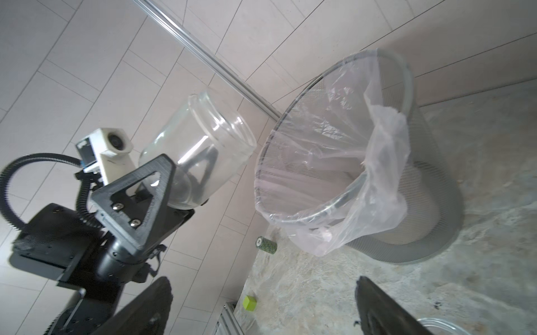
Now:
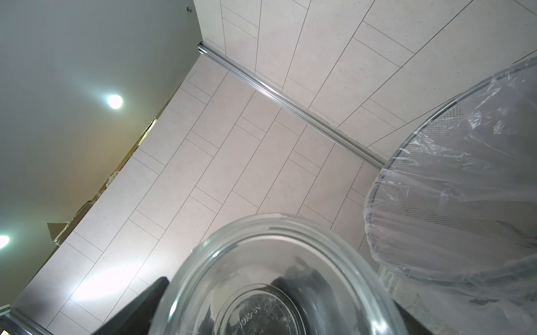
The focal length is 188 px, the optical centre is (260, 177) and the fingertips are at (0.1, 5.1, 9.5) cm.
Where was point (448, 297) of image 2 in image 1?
[299, 229]
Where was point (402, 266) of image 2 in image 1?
[270, 213]
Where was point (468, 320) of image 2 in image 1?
[306, 240]
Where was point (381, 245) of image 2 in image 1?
[263, 197]
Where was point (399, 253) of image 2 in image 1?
[275, 202]
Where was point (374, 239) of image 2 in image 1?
[259, 192]
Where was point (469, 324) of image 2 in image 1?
[306, 243]
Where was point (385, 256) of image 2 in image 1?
[264, 205]
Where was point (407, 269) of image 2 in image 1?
[277, 215]
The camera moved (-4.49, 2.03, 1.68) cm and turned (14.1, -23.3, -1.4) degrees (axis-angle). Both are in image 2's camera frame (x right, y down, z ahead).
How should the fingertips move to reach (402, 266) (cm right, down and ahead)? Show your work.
Same point in image 1: (270, 213)
Lens distortion: small
With the camera's turn undone = (270, 213) rotated by (-14.1, 23.3, 1.4) degrees = (357, 274)
Parallax in x = 357 - 402 = -45 px
Pixels from centre = 357 - 260 = 97 px
Depth = (focal length * move right - pixels from centre * move ahead) / parallax = (188 * (-4.49) - 97 * 1.68) / (-45) = (-844.12 - 162.96) / (-45) = -1007.08 / (-45) = 22.4 cm
Right of the camera: about 17.0 cm
Down from the camera: about 9.9 cm
Offset = (right, down, depth) - fingertips = (17.0, 9.9, 22.4) - (0.1, 5.1, 9.5) = (16.9, 4.8, 12.9) cm
Between the fingers? no
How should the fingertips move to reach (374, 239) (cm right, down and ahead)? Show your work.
Same point in image 1: (259, 192)
Lens distortion: small
With the camera's turn undone = (259, 192) rotated by (-14.1, 23.3, 1.4) degrees = (341, 246)
Parallax in x = 341 - 374 = -33 px
Pixels from centre = 341 - 260 = 81 px
Depth = (focal length * move right - pixels from centre * move ahead) / parallax = (188 * (-4.49) - 81 * 1.68) / (-33) = (-844.12 - 136.08) / (-33) = -980.2 / (-33) = 29.7 cm
Right of the camera: about 18.1 cm
Down from the camera: about 9.1 cm
Offset = (right, down, depth) - fingertips = (18.1, 9.1, 29.7) - (0.1, 5.1, 9.5) = (18.0, 4.0, 20.2) cm
Between the fingers? no
